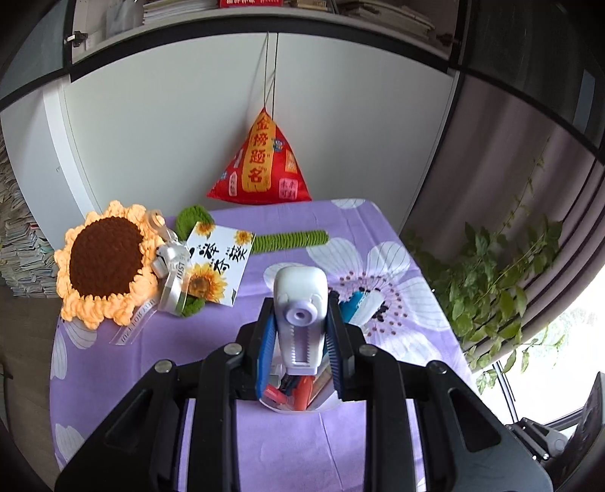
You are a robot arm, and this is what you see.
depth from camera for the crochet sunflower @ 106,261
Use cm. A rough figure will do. 20 cm.
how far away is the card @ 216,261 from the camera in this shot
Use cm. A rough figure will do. 27 cm.
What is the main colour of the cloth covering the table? The tablecloth is mainly purple.
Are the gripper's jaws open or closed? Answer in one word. Open
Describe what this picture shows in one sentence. A black gripper reaches over a floral-covered table with a crocheted sunflower, a card and a container of pens, while a pouch hangs from a cabinet behind and a leafy plant stands by a curtain.
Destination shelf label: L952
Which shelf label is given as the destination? The destination shelf label is L952.
